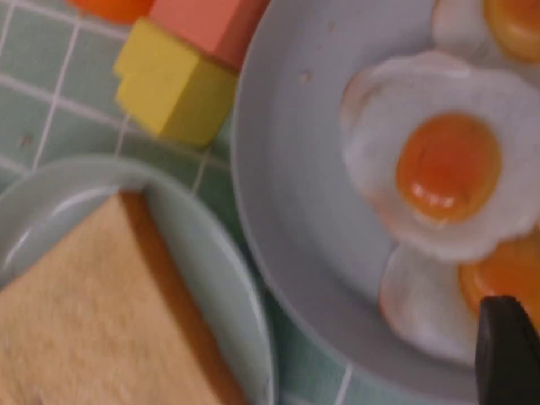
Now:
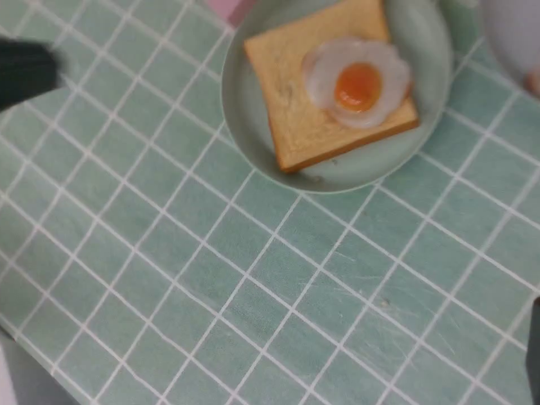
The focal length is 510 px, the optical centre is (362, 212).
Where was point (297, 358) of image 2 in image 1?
out of view
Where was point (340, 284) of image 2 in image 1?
out of view
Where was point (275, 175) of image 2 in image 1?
out of view
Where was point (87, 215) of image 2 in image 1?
out of view
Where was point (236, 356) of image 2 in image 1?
out of view
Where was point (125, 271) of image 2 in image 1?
out of view
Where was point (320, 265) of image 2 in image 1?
out of view
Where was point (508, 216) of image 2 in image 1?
out of view
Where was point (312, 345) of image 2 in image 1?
out of view
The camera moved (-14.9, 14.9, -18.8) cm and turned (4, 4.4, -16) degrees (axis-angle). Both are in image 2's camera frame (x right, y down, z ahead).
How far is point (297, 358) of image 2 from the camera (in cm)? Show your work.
In image 1: out of view, so can't triangulate
Estimated depth: about 40.1 cm
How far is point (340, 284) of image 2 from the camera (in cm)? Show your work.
In image 1: out of view, so can't triangulate
Estimated depth: about 40.3 cm
